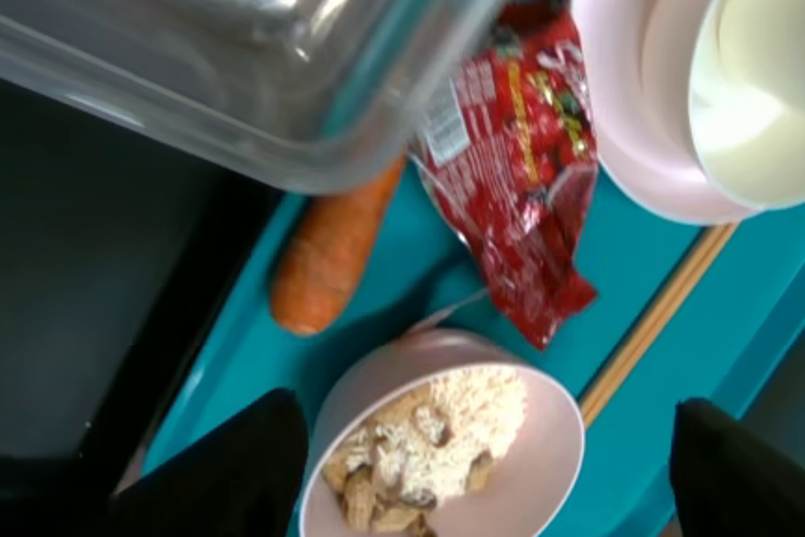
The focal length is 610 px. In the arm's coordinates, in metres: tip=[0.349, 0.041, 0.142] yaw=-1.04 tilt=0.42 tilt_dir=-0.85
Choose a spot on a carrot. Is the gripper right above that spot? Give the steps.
Carrot: pixel (326, 257)
Where the gripper would land: (328, 161)
Gap right in the image ≈ -0.007 m
Gap up in the image ≈ -0.026 m
Image right, in the arm's axes = (cos(yaw), sin(yaw)) = (cos(-1.04), sin(-1.04)) = (0.506, -0.862)
Image up, in the arm's axes = (-sin(yaw), cos(yaw)) = (0.862, 0.506)
Move = gap right × image right + gap up × image up = -0.007 × (0.506, -0.862) + (-0.026) × (0.862, 0.506) = (-0.026, -0.007) m
Goal = tip + move = (0.349, 0.041) + (-0.026, -0.007) = (0.323, 0.034) m
Distance to move = √((-0.026)² + (-0.007)²) = 0.027 m
Lined up (within 0.02 m)? 0.027 ≥ 0.02, so no
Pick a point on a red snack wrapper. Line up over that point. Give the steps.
Red snack wrapper: pixel (508, 142)
Where the gripper would land: (328, 161)
Gap right in the image ≈ 0.064 m
Gap up in the image ≈ 0.004 m
Image right, in the arm's axes = (cos(yaw), sin(yaw)) = (cos(-1.04), sin(-1.04)) = (0.506, -0.862)
Image up, in the arm's axes = (-sin(yaw), cos(yaw)) = (0.862, 0.506)
Move = gap right × image right + gap up × image up = 0.064 × (0.506, -0.862) + 0.004 × (0.862, 0.506) = (0.036, -0.053) m
Goal = tip + move = (0.349, 0.041) + (0.036, -0.053) = (0.385, -0.012) m
Distance to move = √(0.036² + (-0.053)²) = 0.064 m
Lined up before the move (within 0.02 m)? 0.064 ≥ 0.02, so no
